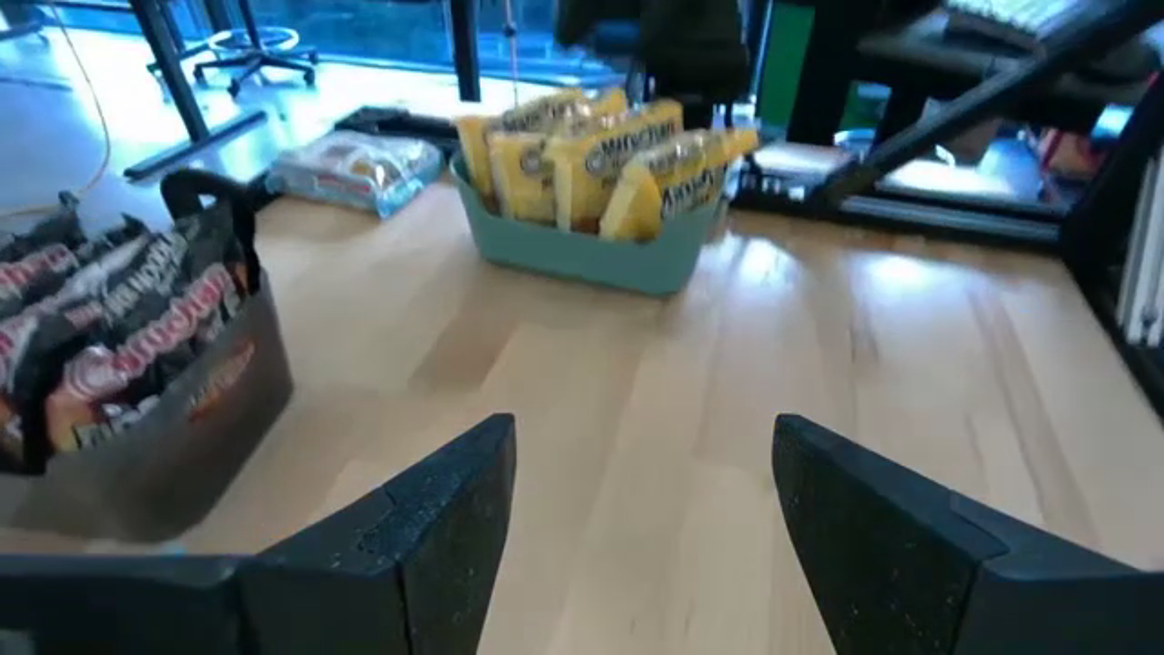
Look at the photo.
true length of the glossy yellow Maruchan packet at (673, 175): 12.9 cm
distance from camera to the yellow noodle packet at (522, 171): 42.9 cm
the glossy yellow Maruchan packet at (673, 175) z-depth: 40.9 cm
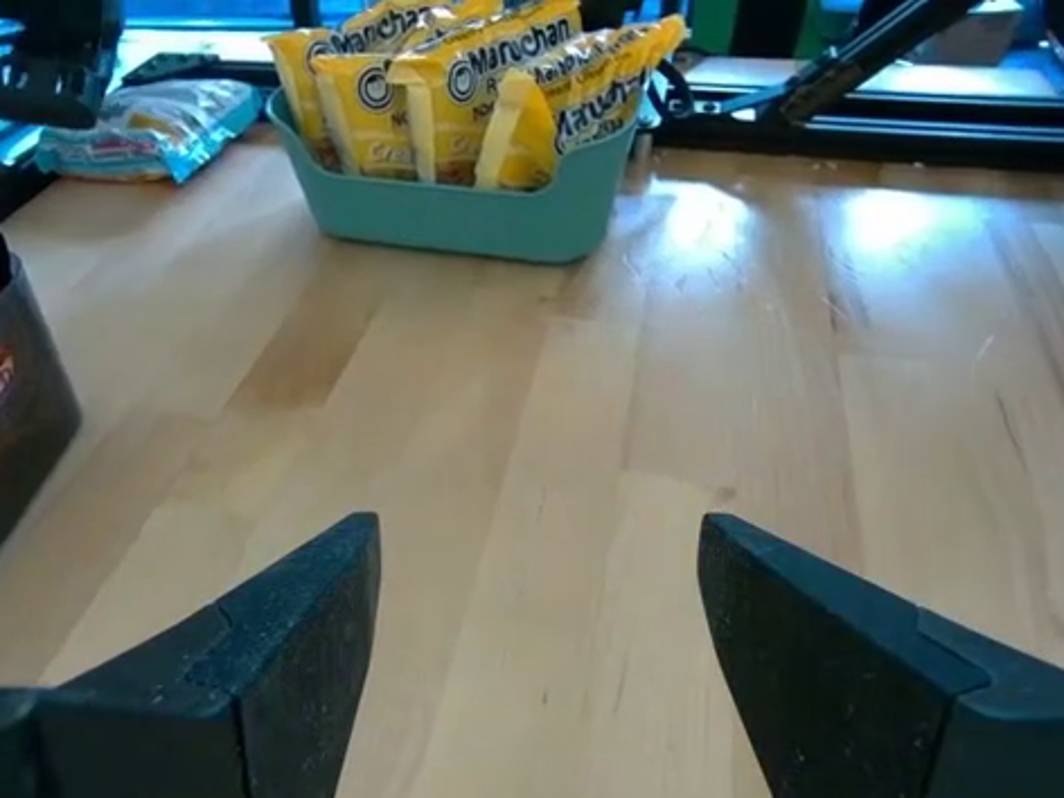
distance from camera to the glossy yellow Maruchan packet at (364, 111): 38.8 cm
